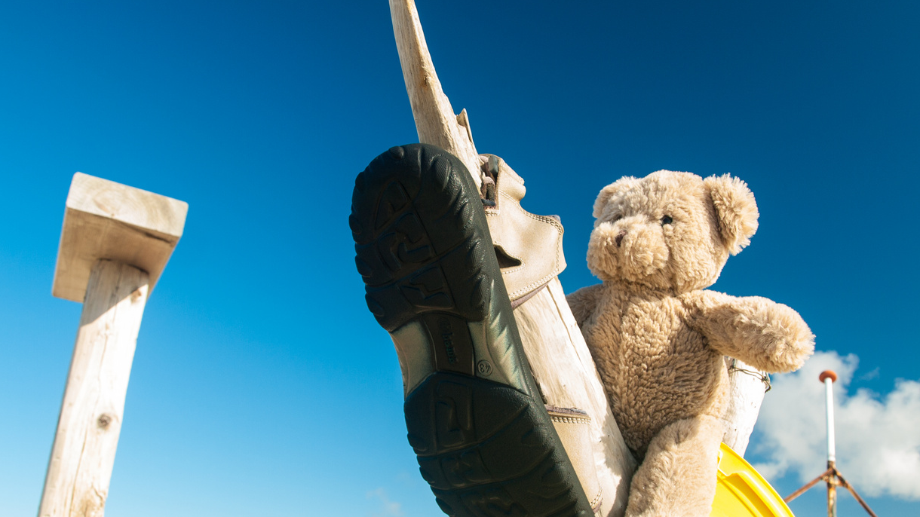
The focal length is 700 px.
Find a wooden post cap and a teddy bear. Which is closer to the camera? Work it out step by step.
Wooden post cap: at (114, 231), depth ≈ 97.2 cm
Teddy bear: at (675, 356), depth ≈ 53.2 cm
Depths: 53.2 < 97.2
Closer: teddy bear
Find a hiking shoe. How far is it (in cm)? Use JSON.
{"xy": [467, 365], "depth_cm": 43.5}
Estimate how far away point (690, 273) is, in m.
0.542
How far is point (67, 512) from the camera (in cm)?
95.4
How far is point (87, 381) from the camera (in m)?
1.012
